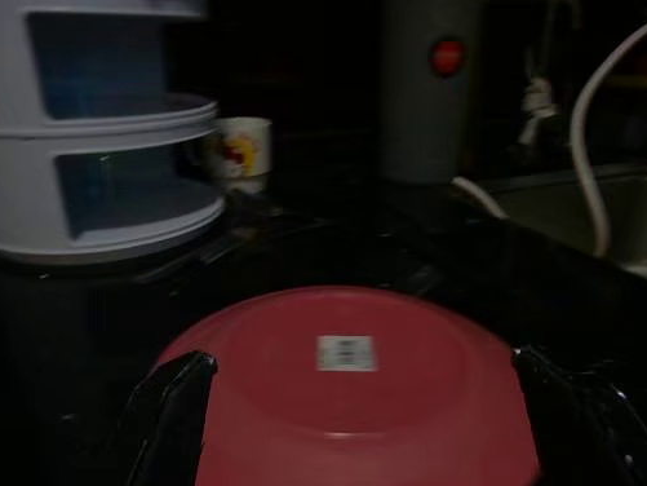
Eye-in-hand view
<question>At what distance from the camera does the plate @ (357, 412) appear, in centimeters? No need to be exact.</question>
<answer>25 centimeters</answer>
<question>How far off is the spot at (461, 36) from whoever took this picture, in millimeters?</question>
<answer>635 millimeters</answer>
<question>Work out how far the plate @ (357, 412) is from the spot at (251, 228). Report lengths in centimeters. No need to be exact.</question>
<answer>32 centimeters</answer>
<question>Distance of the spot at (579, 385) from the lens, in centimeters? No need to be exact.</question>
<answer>8 centimeters</answer>
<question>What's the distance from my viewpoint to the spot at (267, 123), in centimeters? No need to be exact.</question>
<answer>66 centimeters</answer>
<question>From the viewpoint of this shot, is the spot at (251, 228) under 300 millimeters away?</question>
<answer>nope</answer>
